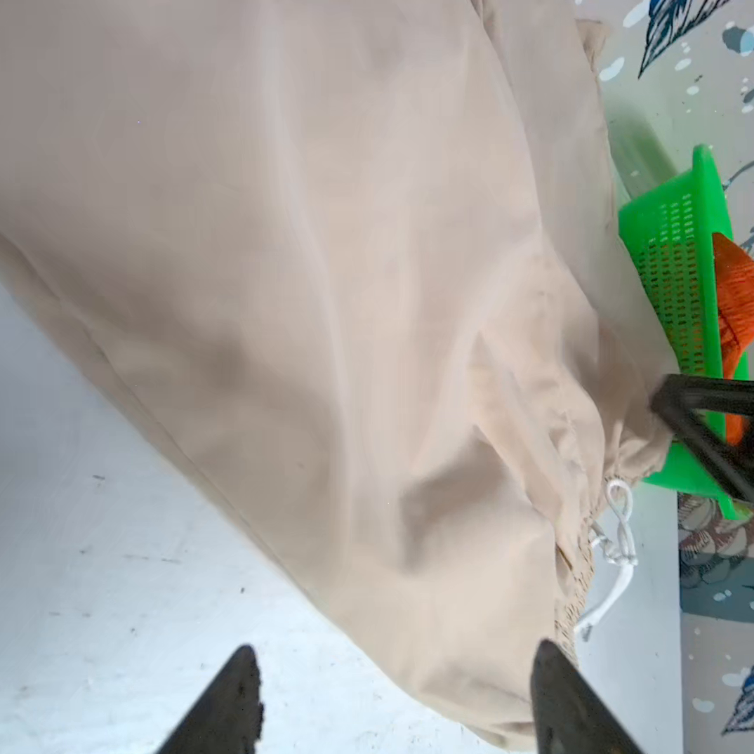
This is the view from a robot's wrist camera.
- How do I reposition the tool tip sideways and up or down so it's aimed at the beige shorts near (269, 309)? I need it in cm.
- Left: 4 cm, up: 4 cm.
- How much farther forward along the approach axis is the beige shorts near (269, 309) than the fingertips? I need it in cm.
- 9 cm.
